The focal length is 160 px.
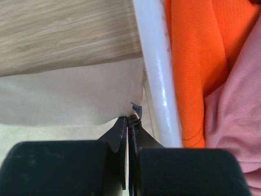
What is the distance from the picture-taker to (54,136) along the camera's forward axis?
24.1 centimetres

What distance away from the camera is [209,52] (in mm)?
107

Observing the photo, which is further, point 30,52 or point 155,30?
point 30,52

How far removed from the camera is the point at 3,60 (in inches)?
8.16

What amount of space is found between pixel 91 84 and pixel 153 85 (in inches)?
5.21

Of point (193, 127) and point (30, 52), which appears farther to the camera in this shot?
point (30, 52)

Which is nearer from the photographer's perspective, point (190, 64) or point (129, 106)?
point (190, 64)

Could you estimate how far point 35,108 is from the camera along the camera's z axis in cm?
22.4

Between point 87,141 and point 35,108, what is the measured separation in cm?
22.7

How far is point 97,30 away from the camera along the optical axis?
188 mm

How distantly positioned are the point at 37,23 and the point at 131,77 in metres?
0.130

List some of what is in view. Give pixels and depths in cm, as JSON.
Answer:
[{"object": "bright orange shirt", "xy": [191, 61], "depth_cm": 10.7}]

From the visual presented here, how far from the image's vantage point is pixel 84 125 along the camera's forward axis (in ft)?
0.749

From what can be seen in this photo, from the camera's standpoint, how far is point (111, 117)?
0.226 m

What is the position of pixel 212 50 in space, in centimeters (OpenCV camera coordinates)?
(5.4, -3.2, 10.6)

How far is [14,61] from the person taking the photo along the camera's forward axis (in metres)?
0.207

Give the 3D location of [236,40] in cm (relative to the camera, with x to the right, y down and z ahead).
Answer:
(6.9, -3.8, 10.4)

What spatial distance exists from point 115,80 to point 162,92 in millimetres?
112
